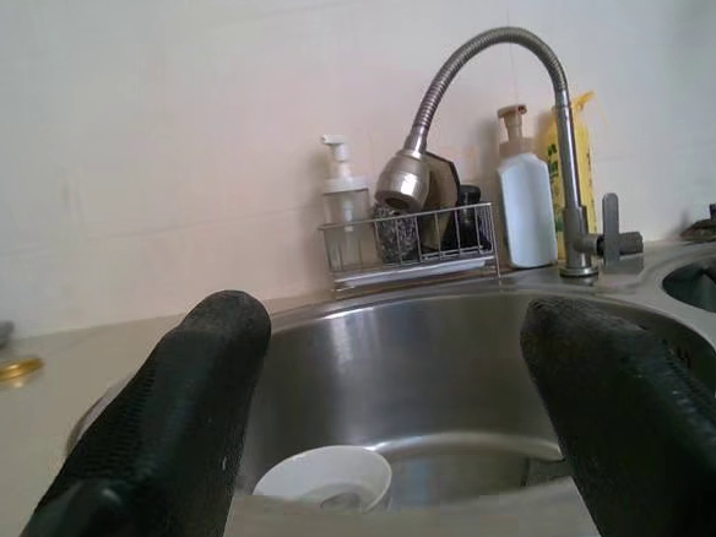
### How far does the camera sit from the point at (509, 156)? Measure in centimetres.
57.8 cm

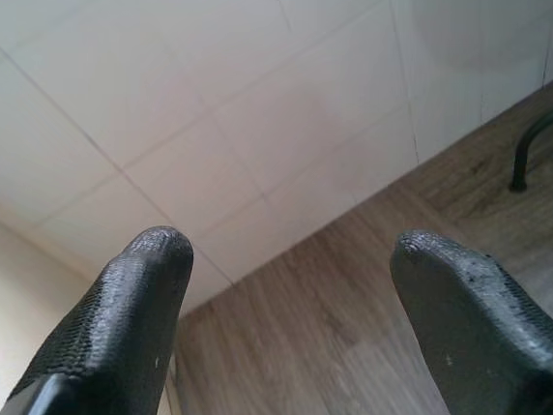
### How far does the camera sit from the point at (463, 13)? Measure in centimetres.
81.3 cm

